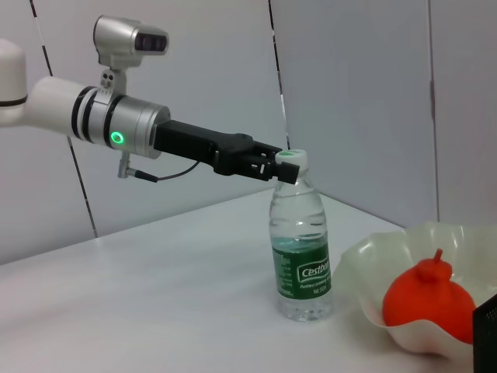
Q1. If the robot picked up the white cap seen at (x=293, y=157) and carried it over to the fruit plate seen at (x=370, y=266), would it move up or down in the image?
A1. down

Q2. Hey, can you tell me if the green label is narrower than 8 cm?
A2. yes

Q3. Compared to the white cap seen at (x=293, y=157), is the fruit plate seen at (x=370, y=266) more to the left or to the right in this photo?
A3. right

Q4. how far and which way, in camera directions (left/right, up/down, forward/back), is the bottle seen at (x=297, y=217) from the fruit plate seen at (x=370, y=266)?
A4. left: 8.6 cm, up: 5.8 cm and back: 6.4 cm

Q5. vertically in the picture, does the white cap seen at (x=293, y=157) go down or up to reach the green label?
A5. down

